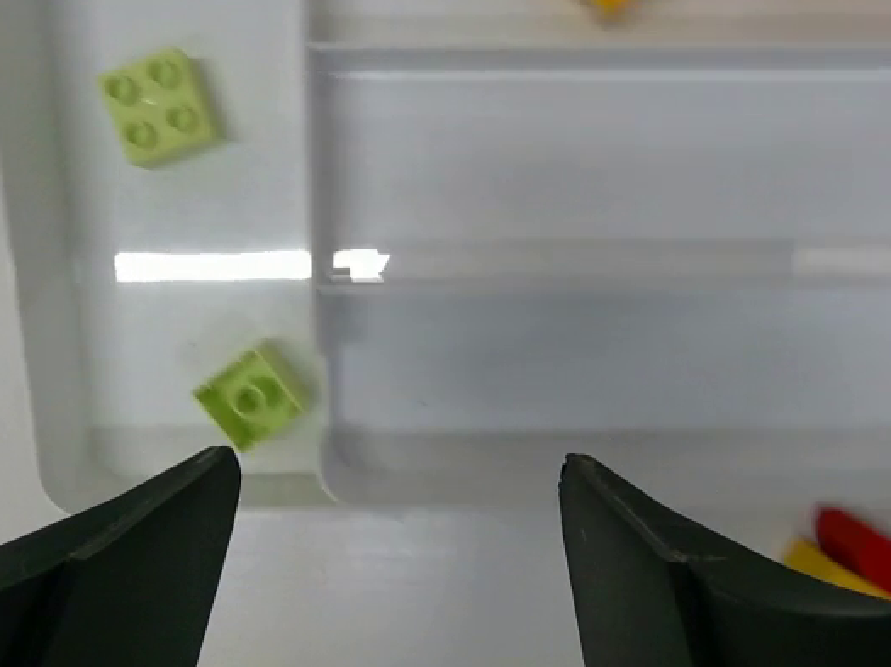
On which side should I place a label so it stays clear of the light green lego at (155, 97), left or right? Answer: right
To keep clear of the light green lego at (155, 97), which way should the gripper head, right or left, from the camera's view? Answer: right
